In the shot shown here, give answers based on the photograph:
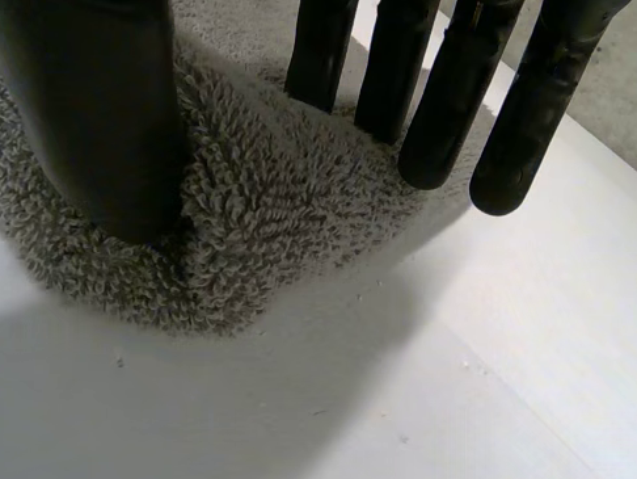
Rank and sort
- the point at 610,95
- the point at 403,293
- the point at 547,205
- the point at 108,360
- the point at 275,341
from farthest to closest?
1. the point at 610,95
2. the point at 547,205
3. the point at 403,293
4. the point at 275,341
5. the point at 108,360

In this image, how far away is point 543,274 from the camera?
0.245 m

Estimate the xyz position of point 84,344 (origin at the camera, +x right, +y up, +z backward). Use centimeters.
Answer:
(-4.8, -2.1, -10.8)

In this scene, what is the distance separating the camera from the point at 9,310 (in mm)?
105

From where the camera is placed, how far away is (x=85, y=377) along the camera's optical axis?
103mm

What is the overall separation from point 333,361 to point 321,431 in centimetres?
2.0

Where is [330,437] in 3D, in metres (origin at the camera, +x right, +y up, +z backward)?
(0.003, -0.046, -0.122)

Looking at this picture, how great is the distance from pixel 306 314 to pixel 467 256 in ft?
0.328

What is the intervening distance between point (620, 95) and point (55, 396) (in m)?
0.664

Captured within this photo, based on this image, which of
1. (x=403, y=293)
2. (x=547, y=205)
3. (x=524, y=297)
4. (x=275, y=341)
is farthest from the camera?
(x=547, y=205)

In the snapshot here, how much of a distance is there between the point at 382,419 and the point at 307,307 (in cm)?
3.6

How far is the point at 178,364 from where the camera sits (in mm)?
115

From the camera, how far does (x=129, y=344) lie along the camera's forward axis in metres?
0.112

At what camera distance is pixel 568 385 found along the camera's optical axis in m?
0.190

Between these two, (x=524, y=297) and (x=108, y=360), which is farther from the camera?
(x=524, y=297)

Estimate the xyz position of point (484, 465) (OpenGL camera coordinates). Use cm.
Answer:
(4.5, -6.1, -14.1)

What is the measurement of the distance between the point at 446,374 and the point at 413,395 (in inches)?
0.73

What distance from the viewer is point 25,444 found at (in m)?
0.091

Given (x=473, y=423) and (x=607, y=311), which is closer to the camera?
(x=473, y=423)

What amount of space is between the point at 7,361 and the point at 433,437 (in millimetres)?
102

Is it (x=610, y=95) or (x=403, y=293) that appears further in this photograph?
(x=610, y=95)

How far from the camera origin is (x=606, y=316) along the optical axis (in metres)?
0.250

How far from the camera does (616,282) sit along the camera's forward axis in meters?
0.291
